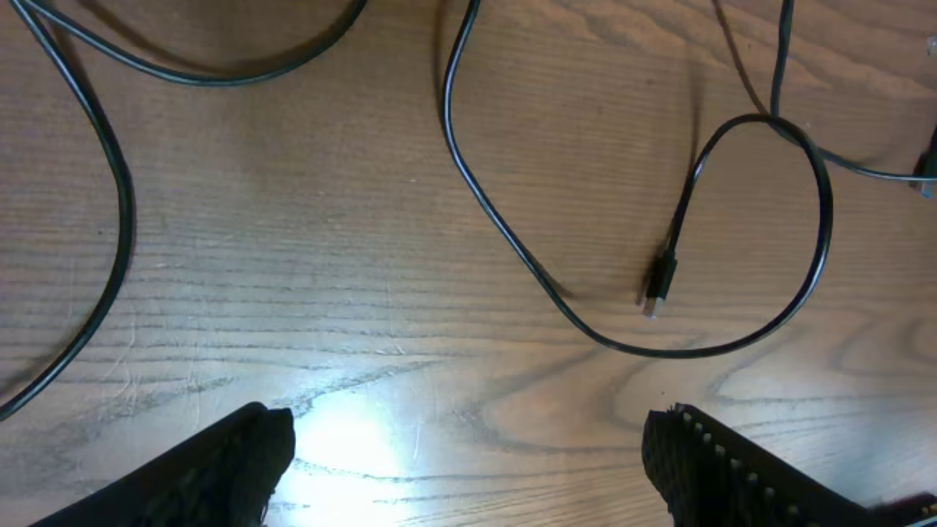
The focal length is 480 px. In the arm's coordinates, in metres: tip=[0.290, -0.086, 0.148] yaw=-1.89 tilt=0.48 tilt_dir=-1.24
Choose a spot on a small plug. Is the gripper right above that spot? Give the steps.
Small plug: at (665, 264)
Going straight down, the gripper lands at: (350, 280)
Offset right in the image ≈ 0.199 m
Offset up in the image ≈ -0.002 m
Image right, in the arm's axes = (cos(yaw), sin(yaw)) = (cos(-1.89), sin(-1.89)) = (-0.314, -0.949)
Image up, in the arm's axes = (-sin(yaw), cos(yaw)) = (0.949, -0.314)
Move = offset right · image right + offset up · image up = 0.199 · (-0.314, -0.949) + (-0.002) · (0.949, -0.314) = (-0.064, -0.188) m
New position = tip + move = (0.290, -0.086) + (-0.064, -0.188) = (0.226, -0.274) m
Length of the move = √((-0.064)² + (-0.188)²) = 0.199 m
Lined up (within 0.02 m)? 0.199 ≥ 0.02, so no
